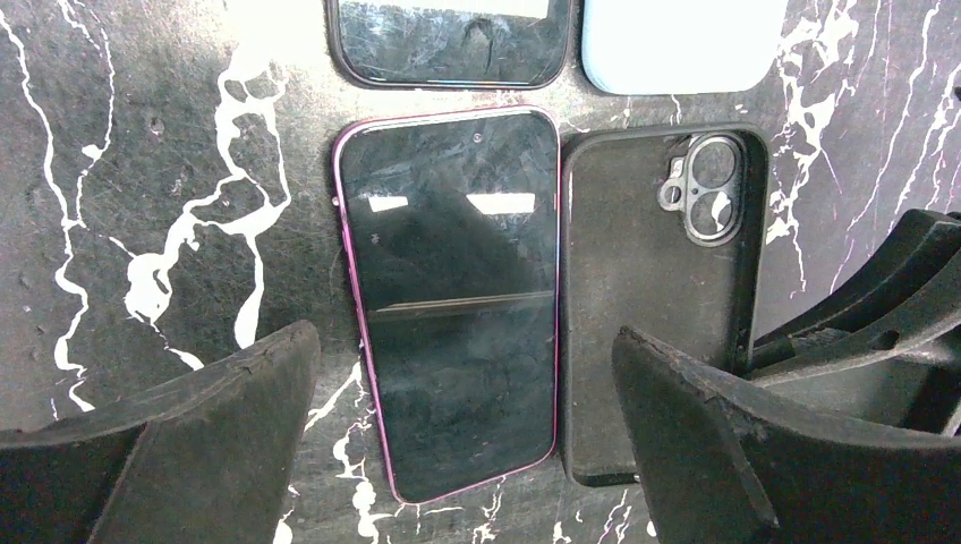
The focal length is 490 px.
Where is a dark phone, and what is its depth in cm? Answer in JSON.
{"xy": [405, 42], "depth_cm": 13.7}
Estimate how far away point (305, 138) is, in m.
0.139
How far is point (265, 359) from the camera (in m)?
0.113
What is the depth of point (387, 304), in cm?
16.5
